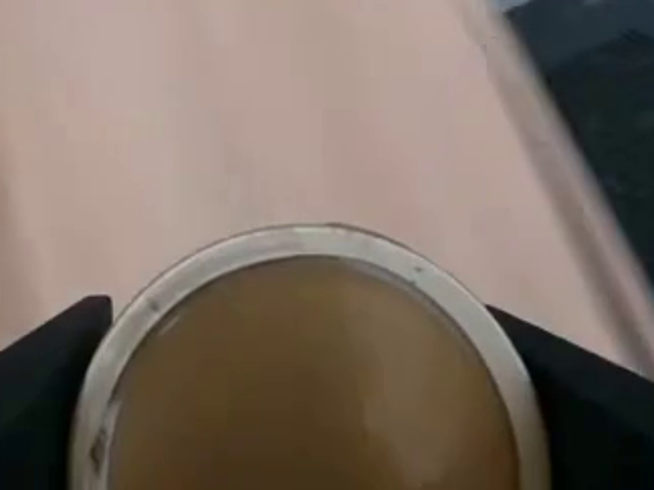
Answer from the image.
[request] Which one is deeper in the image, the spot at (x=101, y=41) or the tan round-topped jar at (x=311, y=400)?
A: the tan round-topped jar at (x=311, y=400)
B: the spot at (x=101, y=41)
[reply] B: the spot at (x=101, y=41)
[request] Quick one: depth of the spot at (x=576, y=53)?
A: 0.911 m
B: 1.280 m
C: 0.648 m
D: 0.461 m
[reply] C: 0.648 m
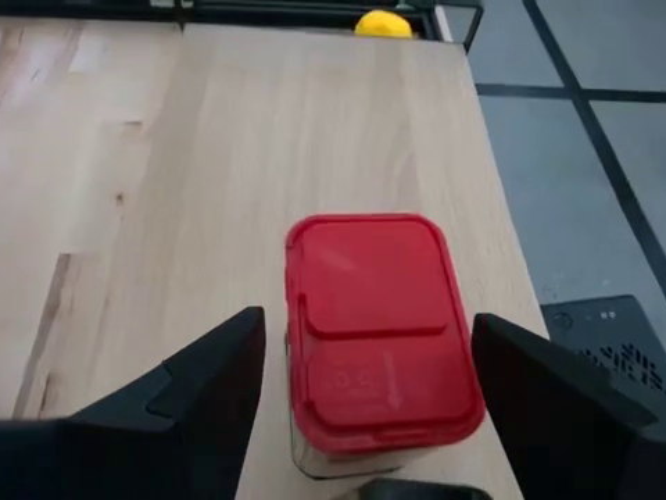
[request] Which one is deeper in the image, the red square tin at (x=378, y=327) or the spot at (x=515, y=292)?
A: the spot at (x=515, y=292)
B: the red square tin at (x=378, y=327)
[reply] A: the spot at (x=515, y=292)
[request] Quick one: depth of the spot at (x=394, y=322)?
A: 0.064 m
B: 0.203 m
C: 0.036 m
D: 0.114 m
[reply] D: 0.114 m
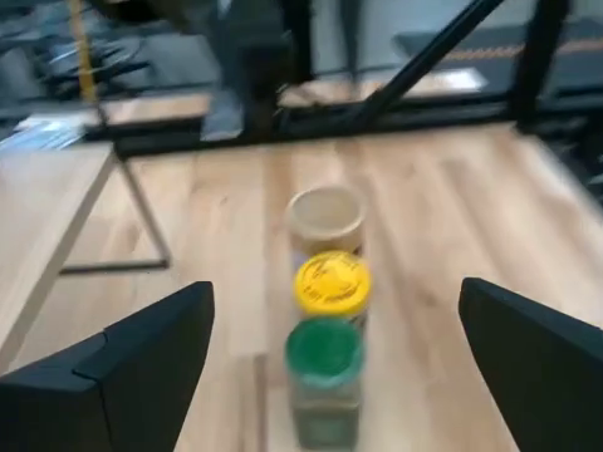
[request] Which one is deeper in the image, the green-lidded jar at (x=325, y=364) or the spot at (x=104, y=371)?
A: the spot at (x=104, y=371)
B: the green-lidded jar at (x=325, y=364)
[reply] B: the green-lidded jar at (x=325, y=364)
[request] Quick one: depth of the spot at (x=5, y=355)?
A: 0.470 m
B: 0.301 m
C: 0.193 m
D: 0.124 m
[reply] C: 0.193 m
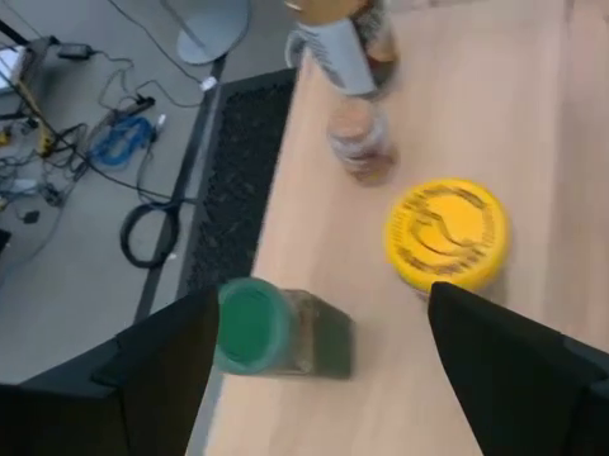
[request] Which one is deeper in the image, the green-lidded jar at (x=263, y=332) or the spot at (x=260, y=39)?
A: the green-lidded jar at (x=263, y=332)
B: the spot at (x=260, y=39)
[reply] B: the spot at (x=260, y=39)
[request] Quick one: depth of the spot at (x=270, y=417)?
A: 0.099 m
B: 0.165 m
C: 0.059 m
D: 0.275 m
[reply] D: 0.275 m
